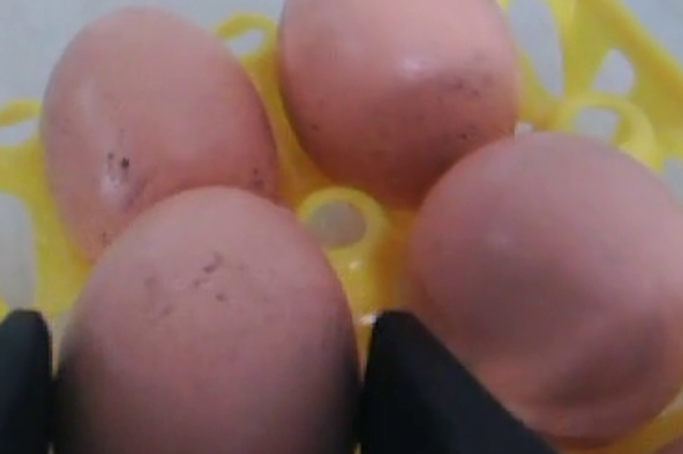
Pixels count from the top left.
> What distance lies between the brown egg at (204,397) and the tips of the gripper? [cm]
2.5 cm
